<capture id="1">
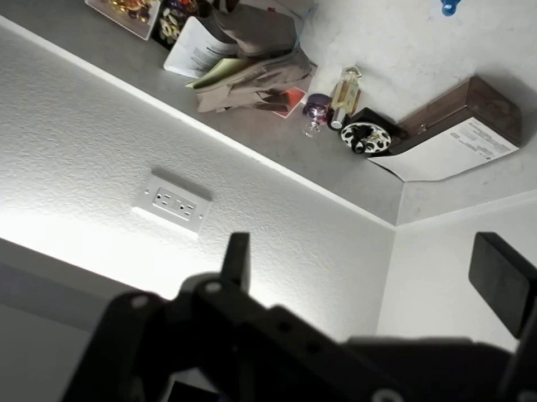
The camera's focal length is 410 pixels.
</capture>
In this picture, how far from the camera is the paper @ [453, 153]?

71.5 centimeters

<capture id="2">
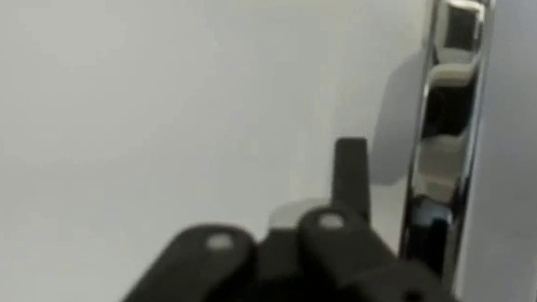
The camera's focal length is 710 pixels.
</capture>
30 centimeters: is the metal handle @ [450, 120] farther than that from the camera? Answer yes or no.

no

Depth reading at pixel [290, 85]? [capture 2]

18.8 centimeters

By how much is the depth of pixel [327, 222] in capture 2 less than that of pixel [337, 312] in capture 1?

65.9 centimeters

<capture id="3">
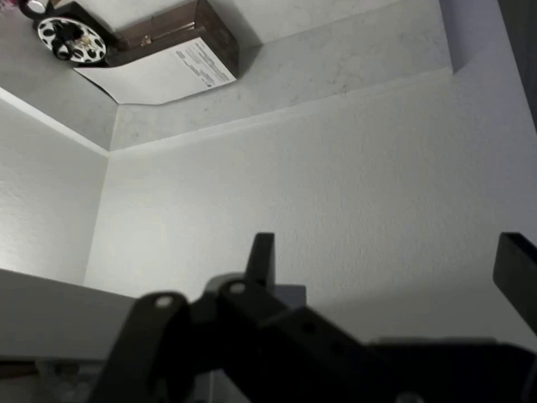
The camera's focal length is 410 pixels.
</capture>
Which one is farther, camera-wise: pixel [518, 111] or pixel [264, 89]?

pixel [264, 89]

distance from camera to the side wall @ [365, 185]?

58.0 centimeters

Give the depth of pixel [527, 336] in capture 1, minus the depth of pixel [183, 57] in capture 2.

-10.7 centimeters

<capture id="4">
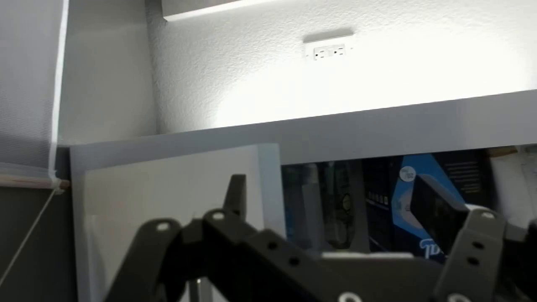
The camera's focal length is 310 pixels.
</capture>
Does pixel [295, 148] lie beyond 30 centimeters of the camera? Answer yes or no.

yes

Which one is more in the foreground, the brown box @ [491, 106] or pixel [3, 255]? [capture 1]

pixel [3, 255]

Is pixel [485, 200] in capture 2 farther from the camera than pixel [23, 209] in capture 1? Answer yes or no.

no

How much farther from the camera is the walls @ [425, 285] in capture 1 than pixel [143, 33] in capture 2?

54.5 centimeters

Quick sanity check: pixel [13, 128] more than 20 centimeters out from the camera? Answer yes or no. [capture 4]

yes

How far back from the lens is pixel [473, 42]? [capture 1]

59.2 centimeters

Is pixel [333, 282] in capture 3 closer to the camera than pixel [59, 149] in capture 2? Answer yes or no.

no

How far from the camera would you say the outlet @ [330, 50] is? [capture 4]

68.3 centimeters

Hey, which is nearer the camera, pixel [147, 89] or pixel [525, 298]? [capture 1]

pixel [525, 298]

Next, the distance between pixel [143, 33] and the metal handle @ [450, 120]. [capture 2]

9.2 centimeters

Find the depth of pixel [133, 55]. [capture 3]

70.0 centimeters

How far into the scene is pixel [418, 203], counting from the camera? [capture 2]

15.0 centimeters

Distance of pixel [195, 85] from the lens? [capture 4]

75.3 centimeters

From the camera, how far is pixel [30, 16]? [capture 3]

61.6 centimeters

